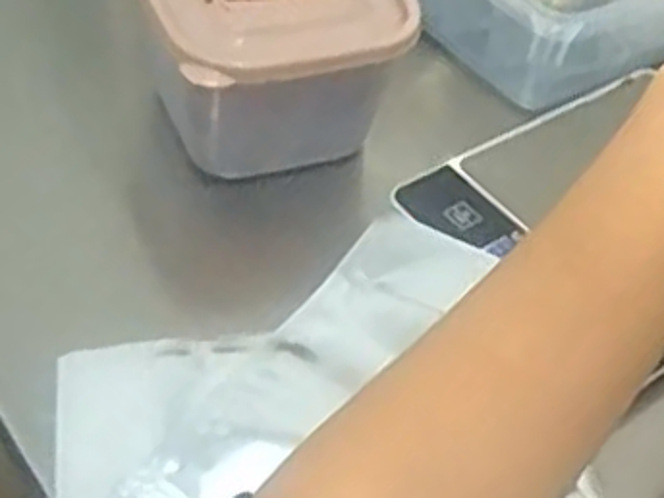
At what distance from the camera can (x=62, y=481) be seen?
42.9 cm

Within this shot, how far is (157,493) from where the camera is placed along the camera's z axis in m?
0.42

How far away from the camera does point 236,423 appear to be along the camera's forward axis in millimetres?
443

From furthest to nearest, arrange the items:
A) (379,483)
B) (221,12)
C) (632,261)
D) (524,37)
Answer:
(524,37)
(221,12)
(379,483)
(632,261)

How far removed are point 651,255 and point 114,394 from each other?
0.26 metres

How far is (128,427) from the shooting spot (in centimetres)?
44.4

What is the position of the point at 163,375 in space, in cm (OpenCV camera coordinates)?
(-6.9, 5.2, 46.0)

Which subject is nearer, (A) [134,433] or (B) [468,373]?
(B) [468,373]

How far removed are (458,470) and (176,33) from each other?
0.28 metres

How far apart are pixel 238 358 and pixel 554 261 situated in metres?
0.22

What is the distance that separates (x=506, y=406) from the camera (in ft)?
0.93

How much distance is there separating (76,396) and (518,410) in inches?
8.97

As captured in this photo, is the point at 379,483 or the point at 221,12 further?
the point at 221,12

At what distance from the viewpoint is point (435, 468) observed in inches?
11.47

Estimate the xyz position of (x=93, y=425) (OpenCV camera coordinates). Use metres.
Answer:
(-0.094, 0.070, 0.445)

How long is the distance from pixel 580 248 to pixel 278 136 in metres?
0.30

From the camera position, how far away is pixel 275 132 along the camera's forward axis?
21.92 inches

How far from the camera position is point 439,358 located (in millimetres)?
297

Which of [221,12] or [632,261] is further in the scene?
[221,12]

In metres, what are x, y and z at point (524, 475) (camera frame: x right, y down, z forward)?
(0.048, 0.057, 0.289)

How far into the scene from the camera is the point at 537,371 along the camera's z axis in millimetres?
279

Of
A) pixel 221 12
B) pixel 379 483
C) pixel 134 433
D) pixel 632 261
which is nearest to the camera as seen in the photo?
pixel 632 261

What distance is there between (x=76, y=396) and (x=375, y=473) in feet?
0.64
